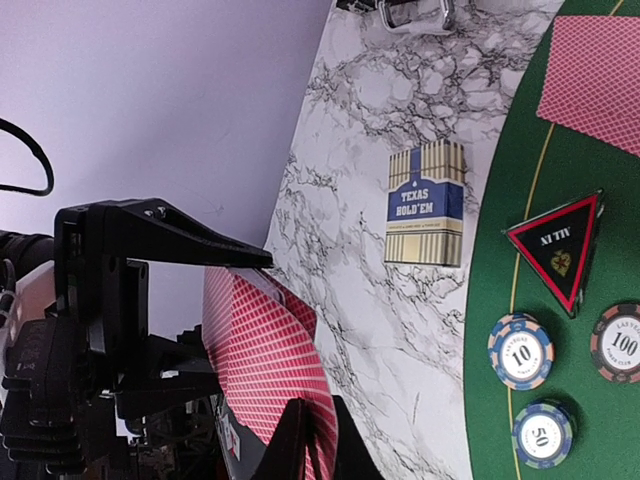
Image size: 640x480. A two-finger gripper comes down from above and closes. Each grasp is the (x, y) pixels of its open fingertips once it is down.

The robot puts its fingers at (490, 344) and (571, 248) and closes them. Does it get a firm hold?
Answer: No

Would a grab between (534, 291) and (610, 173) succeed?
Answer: Yes

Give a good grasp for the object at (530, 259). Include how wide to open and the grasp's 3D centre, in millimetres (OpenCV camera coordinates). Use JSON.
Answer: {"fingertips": [[522, 277], [619, 180]], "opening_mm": 81, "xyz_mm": [140, -2, 150]}

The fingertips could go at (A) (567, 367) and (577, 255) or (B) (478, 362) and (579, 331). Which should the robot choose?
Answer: B

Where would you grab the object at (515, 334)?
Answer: [[523, 396], [525, 301]]

